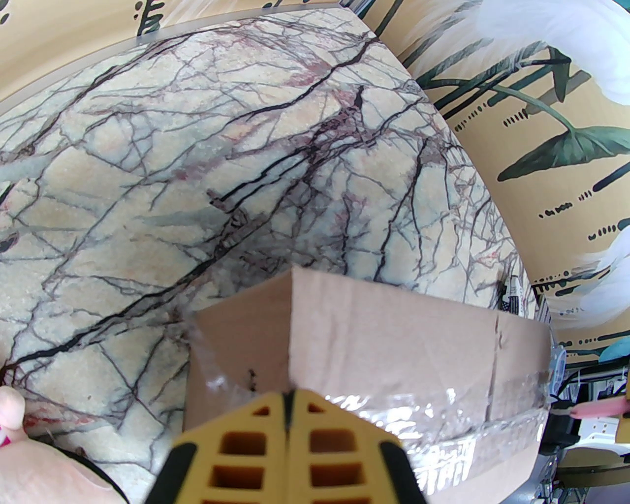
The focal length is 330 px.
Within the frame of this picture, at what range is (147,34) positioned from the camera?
284 millimetres

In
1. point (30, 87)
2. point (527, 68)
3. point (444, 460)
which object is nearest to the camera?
point (444, 460)

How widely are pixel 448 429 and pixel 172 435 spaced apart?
0.193 metres

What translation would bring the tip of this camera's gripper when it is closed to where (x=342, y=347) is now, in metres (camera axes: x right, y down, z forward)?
(0.024, -0.011, 0.012)

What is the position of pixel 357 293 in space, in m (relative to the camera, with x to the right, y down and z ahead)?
(0.025, 0.018, 0.112)

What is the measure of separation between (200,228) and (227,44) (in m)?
0.224

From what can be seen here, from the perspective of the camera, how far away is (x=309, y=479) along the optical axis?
0.166 feet

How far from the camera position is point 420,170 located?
0.407 m

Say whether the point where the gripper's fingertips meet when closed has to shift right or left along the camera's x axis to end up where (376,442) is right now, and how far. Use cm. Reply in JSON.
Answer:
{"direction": "right", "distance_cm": 2.5}

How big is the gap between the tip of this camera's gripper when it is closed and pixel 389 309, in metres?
0.054

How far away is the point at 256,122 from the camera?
0.309 metres

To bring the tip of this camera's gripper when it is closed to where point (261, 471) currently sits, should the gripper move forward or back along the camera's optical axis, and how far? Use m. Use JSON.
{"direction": "back", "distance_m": 0.037}

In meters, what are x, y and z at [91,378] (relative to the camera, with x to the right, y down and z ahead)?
(-0.141, 0.099, 0.191)

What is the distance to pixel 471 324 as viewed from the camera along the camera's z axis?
0.135m

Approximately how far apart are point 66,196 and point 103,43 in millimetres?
182

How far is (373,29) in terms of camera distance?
51.9 centimetres

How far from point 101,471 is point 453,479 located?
8.33 inches

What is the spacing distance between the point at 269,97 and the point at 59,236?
0.809 feet

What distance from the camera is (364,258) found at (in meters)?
0.324

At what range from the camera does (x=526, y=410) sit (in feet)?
0.491

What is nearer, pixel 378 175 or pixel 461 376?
pixel 461 376

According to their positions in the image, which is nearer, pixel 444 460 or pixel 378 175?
pixel 444 460

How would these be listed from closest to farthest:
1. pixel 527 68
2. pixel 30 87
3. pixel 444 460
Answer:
pixel 444 460
pixel 30 87
pixel 527 68

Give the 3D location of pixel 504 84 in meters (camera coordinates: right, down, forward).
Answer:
(0.370, -0.267, 0.407)

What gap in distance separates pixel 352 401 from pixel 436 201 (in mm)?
369

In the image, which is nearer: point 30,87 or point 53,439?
point 53,439

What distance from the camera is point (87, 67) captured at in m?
0.243
